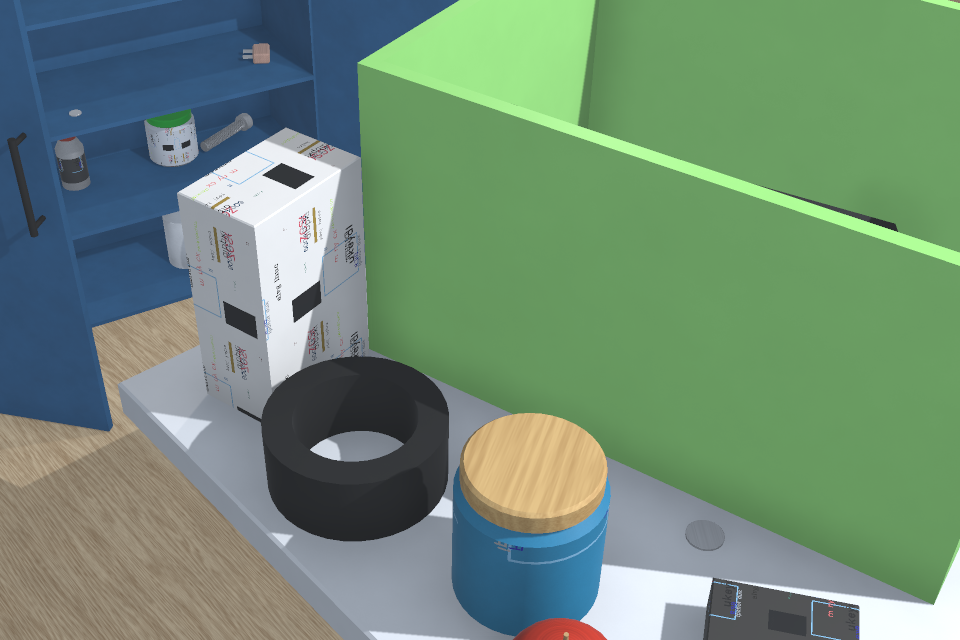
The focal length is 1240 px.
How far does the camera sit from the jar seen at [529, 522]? ~62.1 cm
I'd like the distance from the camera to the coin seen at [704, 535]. ~73.8 cm
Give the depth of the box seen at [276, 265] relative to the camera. ~73.4 cm
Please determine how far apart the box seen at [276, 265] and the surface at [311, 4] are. ~144.1 cm
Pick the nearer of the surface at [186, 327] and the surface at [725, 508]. the surface at [725, 508]
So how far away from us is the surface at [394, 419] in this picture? ~78.9 cm
